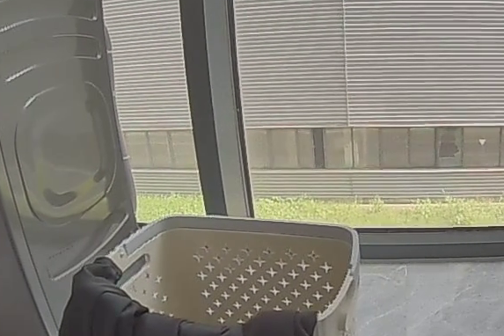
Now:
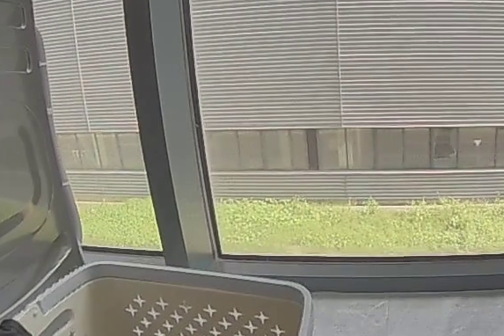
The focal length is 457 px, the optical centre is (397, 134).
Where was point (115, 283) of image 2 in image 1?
[185, 232]
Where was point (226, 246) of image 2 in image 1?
[260, 219]
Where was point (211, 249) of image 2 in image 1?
[247, 221]
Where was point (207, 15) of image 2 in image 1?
[249, 12]
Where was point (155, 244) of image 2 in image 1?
[194, 218]
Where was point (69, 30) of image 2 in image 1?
[121, 24]
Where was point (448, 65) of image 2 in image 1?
[460, 57]
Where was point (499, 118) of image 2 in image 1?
out of view
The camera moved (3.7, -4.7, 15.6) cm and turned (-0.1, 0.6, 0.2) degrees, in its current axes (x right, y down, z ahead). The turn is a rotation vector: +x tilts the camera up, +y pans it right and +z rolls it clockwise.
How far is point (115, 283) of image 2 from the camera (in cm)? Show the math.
Same point in image 1: (185, 232)
Lens distortion: too large to triangulate
Estimated depth ≈ 59.2 cm
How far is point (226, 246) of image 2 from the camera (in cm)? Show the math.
Same point in image 1: (260, 219)
Lens distortion: too large to triangulate
Estimated depth ≈ 117.4 cm
